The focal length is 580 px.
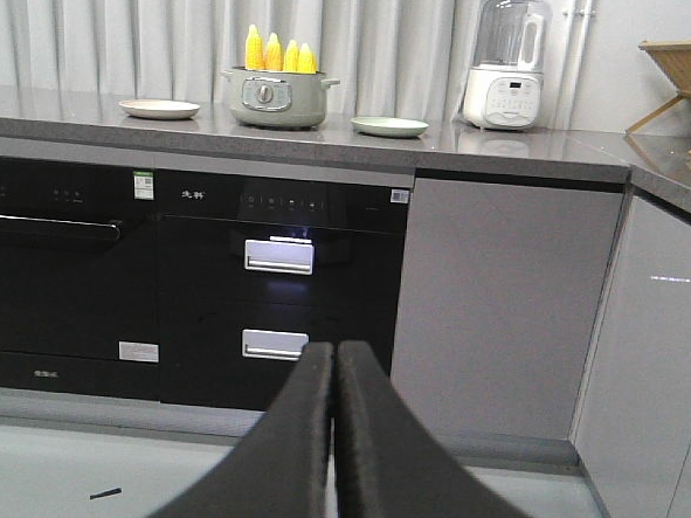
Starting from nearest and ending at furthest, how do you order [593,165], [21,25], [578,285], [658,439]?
[658,439] < [593,165] < [578,285] < [21,25]

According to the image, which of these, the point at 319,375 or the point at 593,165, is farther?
the point at 593,165

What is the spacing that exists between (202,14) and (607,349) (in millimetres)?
1499

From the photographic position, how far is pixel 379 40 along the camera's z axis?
181.2cm

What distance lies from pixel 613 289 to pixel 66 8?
1.779 metres

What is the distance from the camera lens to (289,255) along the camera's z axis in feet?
4.582

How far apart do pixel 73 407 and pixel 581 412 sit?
1.332 metres

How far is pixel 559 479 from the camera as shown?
1.552 m

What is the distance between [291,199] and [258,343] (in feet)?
1.287

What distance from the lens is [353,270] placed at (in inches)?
55.26

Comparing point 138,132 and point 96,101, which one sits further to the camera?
point 96,101

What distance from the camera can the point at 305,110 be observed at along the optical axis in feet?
4.590

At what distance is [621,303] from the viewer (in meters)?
1.296

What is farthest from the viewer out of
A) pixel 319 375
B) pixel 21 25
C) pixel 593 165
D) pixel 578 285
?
pixel 21 25

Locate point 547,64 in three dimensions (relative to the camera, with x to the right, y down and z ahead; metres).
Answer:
(0.626, -0.603, 1.804)

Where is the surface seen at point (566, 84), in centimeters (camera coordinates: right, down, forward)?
(68.9, -54.5, 182.1)

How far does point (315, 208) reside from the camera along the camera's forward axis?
4.430 feet

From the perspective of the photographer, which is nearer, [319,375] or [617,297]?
[319,375]

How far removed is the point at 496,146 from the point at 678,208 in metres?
0.430

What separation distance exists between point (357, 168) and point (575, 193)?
0.489 metres

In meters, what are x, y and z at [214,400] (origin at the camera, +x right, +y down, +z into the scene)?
(-0.347, 0.376, 1.556)

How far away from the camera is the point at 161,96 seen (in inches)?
75.06

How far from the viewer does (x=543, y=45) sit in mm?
1634
